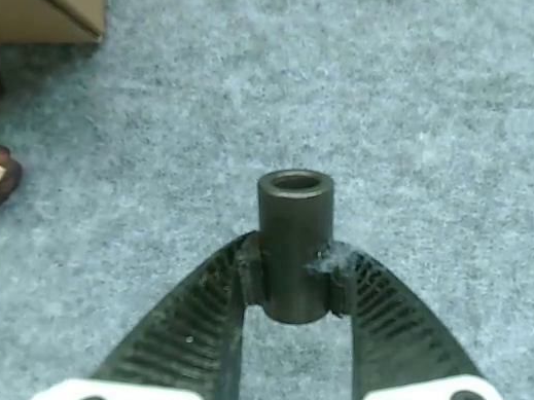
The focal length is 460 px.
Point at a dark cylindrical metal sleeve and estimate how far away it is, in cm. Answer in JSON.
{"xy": [296, 197], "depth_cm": 10.5}
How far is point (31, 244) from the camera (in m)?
0.158
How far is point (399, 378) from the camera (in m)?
0.079
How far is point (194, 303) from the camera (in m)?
0.096
